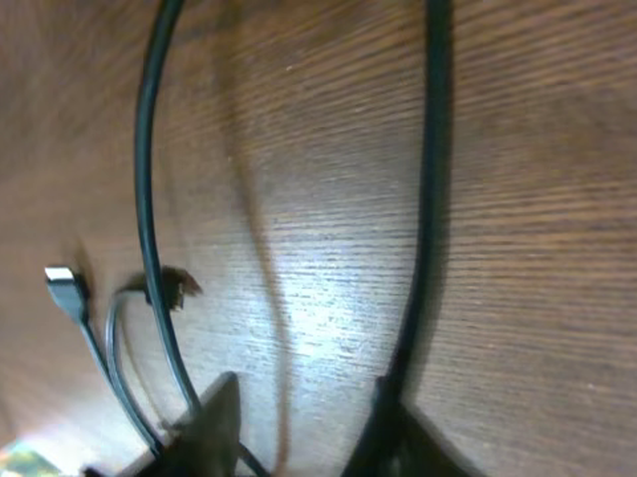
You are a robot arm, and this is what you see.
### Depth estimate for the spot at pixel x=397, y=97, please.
110 mm.

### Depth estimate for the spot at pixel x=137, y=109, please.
176 mm.

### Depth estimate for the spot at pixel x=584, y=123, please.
89 mm.

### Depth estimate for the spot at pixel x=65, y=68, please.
197 mm.

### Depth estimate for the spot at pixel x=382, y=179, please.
121 mm.

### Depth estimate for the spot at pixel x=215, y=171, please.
161 mm.

